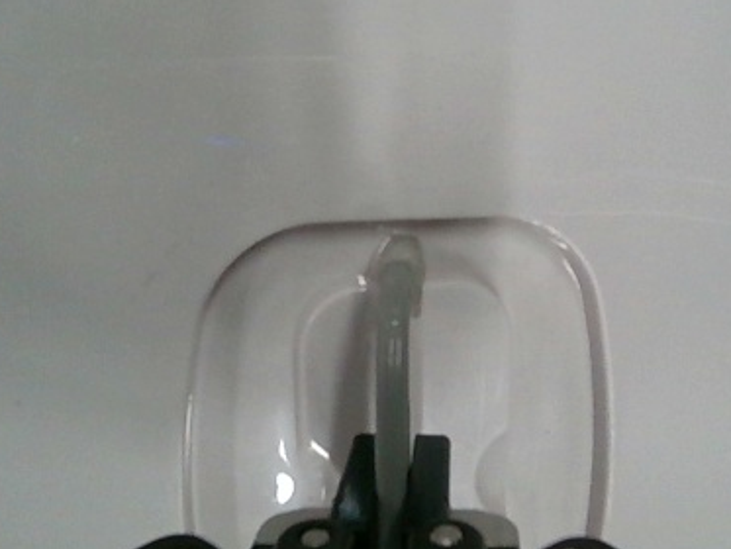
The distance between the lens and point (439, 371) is 7.1 inches.
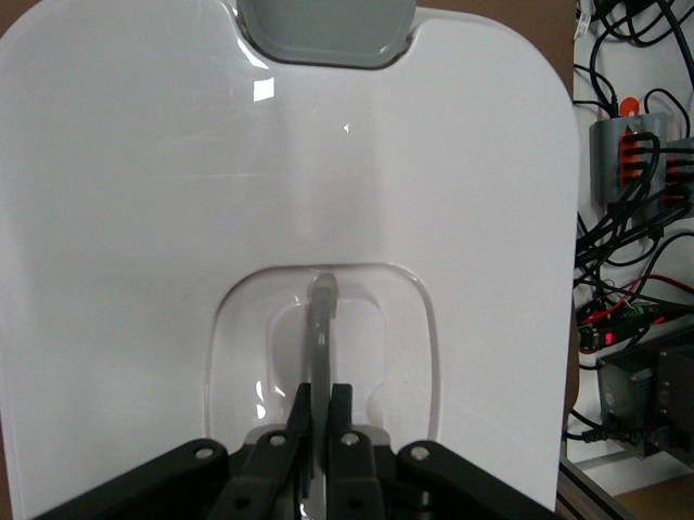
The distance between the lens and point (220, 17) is 5.6 inches.
